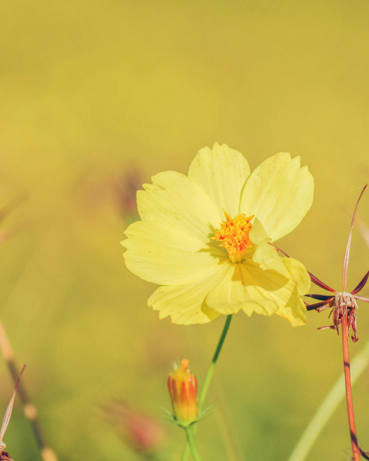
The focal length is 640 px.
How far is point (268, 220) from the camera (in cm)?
18.1
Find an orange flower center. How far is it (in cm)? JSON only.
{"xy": [235, 235], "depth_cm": 17.5}
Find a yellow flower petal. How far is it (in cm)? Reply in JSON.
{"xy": [168, 254], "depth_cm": 17.4}
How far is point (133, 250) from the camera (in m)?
0.166
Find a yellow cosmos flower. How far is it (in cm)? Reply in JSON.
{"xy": [222, 237], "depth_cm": 17.9}
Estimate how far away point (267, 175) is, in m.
0.181
